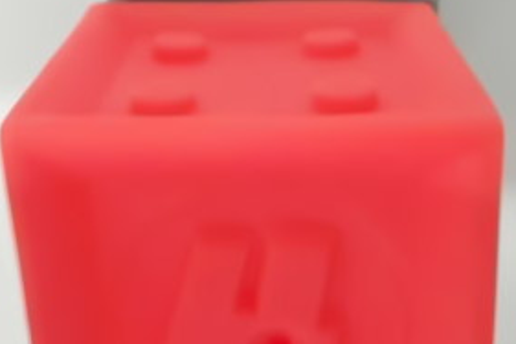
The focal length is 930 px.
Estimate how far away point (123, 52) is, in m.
0.127
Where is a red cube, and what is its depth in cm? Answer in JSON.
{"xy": [254, 188], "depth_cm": 10.3}
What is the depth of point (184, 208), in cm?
10.4
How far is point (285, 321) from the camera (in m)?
0.108
